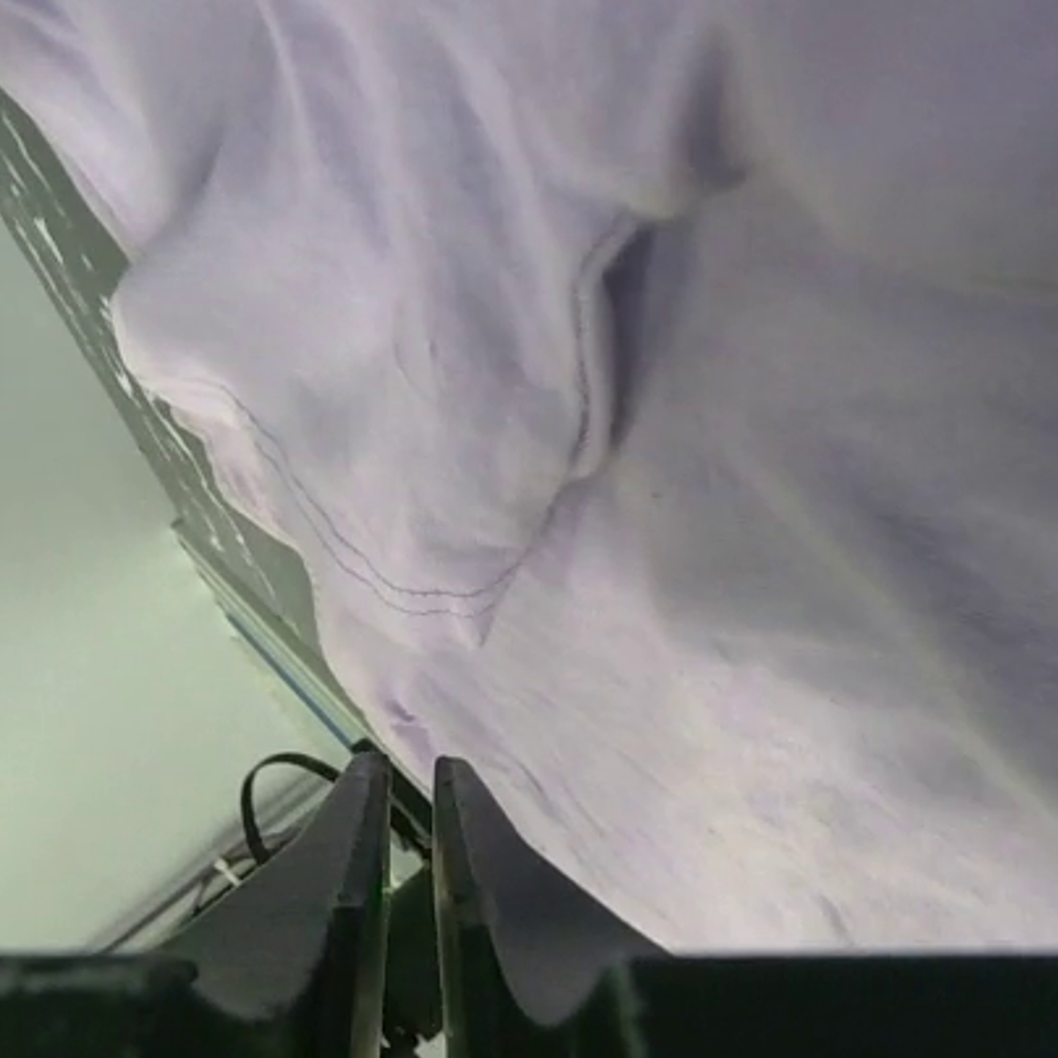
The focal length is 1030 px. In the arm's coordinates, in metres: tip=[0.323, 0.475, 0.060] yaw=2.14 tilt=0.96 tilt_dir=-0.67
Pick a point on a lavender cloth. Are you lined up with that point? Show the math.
Lavender cloth: pixel (729, 391)
Where the gripper would land if lowered straight down: (645, 602)
Gap right in the picture: about 0.001 m
Gap up in the picture: about 0.053 m
Picture right, in the arm's axes = (cos(yaw), sin(yaw)) = (cos(2.14), sin(2.14)) = (-0.539, 0.842)
Picture up, in the arm's axes = (-sin(yaw), cos(yaw)) = (-0.842, -0.539)
Move = gap right * picture right + gap up * picture up = 0.001 * (-0.539, 0.842) + 0.053 * (-0.842, -0.539) = (-0.045, -0.028) m
Goal = tip + move = (0.323, 0.475) + (-0.045, -0.028) = (0.278, 0.447) m
Length of the move = sqrt((-0.045)^2 + (-0.028)^2) = 0.053 m
Lined up (within 0.02 m)? 0.053 >= 0.02, so no
